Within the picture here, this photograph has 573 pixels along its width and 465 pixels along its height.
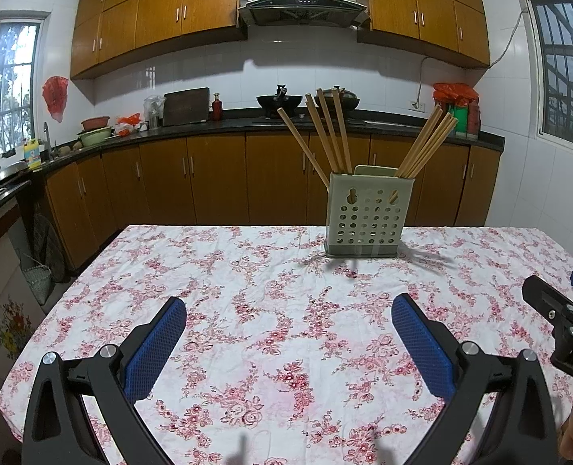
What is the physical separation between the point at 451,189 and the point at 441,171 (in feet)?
0.562

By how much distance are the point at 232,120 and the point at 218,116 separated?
23.5cm

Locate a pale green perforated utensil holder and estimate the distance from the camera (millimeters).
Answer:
(366,217), 379 millimeters

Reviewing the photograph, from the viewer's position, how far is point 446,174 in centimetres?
146.0

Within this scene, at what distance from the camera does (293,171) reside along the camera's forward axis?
149.4 cm

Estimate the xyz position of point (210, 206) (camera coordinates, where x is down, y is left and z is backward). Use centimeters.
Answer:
(-17.5, 50.9, -161.1)

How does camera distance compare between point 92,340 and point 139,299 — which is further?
point 139,299

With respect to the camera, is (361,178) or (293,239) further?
(293,239)

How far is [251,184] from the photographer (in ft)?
5.038

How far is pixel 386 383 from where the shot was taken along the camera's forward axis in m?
0.207

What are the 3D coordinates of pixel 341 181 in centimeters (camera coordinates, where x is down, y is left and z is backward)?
(-7.4, -7.9, -34.8)

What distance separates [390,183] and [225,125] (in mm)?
1402

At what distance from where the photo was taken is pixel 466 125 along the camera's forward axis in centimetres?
155.5

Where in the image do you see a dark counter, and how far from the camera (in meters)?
(210, 126), 1.443 meters

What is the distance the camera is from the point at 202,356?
239mm

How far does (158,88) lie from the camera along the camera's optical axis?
169.7cm

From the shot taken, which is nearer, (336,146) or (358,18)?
(336,146)

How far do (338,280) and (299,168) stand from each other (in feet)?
3.990

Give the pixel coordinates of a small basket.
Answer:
[37,283]

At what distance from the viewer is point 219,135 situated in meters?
1.386
